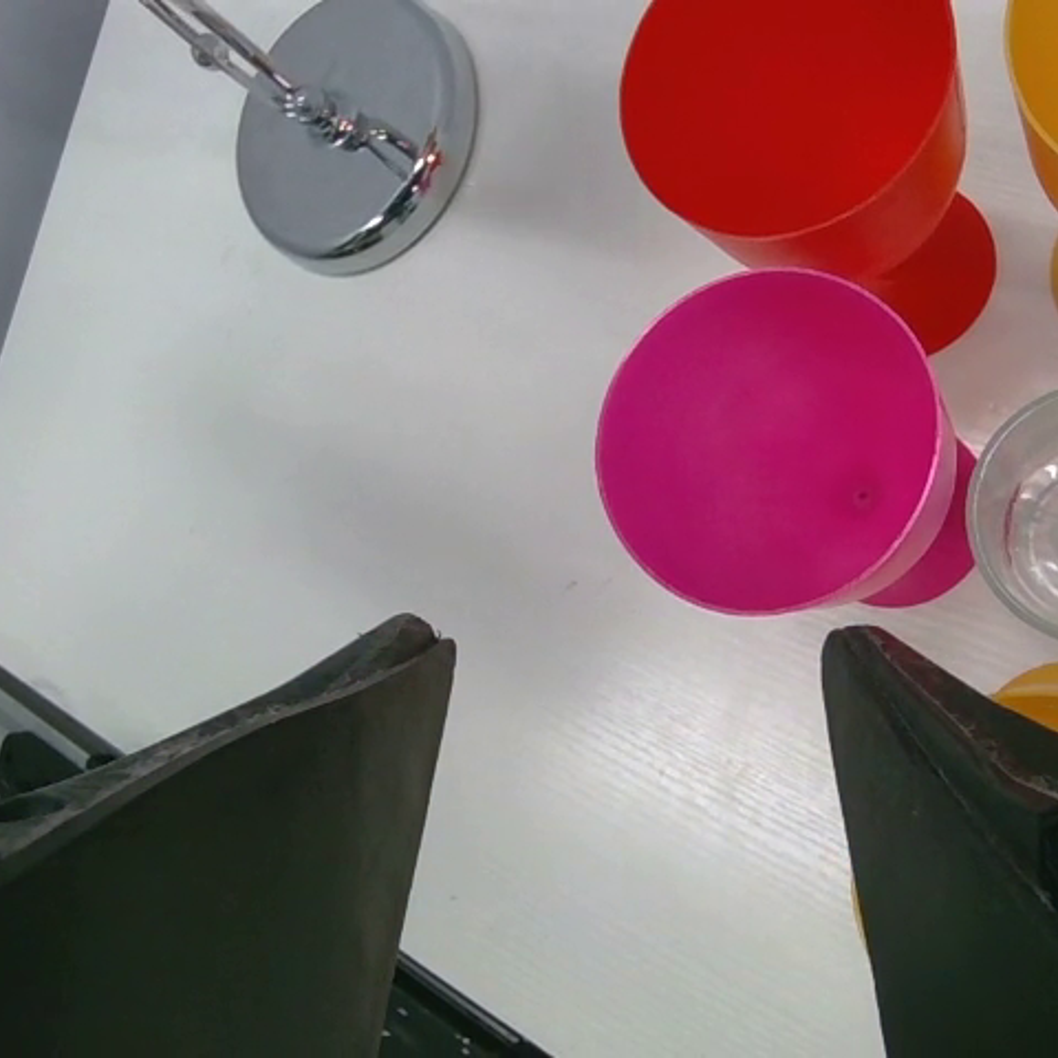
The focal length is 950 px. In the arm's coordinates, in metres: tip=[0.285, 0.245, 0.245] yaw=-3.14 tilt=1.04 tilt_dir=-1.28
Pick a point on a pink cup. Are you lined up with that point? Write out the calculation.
Pink cup: at (783, 457)
Where the gripper would land if lowered straight down: (906, 630)
Gap right in the image ≈ -0.019 m
Gap up in the image ≈ 0.053 m
Image right, in the arm's axes = (cos(yaw), sin(yaw)) = (cos(-3.14), sin(-3.14)) = (-1.000, -0.002)
Image up, in the arm's axes = (-sin(yaw), cos(yaw)) = (0.002, -1.000)
Move = gap right × image right + gap up × image up = -0.019 × (-1.000, -0.002) + 0.053 × (0.002, -1.000) = (0.019, -0.053) m
Goal = tip + move = (0.285, 0.245) + (0.019, -0.053) = (0.304, 0.192) m
Distance to move = √(0.019² + (-0.053)²) = 0.056 m
Lined up (within 0.02 m)? 0.056 ≥ 0.02, so no
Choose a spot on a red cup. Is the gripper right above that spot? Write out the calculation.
Red cup: at (790, 98)
Where the gripper would land if lowered straight down: (906, 630)
Gap right in the image ≈ -0.001 m
Gap up in the image ≈ 0.138 m
Image right, in the arm's axes = (cos(yaw), sin(yaw)) = (cos(-3.14), sin(-3.14)) = (-1.000, -0.002)
Image up, in the arm's axes = (-sin(yaw), cos(yaw)) = (0.002, -1.000)
Move = gap right × image right + gap up × image up = -0.001 × (-1.000, -0.002) + 0.138 × (0.002, -1.000) = (0.001, -0.138) m
Goal = tip + move = (0.285, 0.245) + (0.001, -0.138) = (0.286, 0.107) m
Distance to move = √(0.001² + (-0.138)²) = 0.138 m
Lined up (within 0.02 m)? 0.138 ≥ 0.02, so no
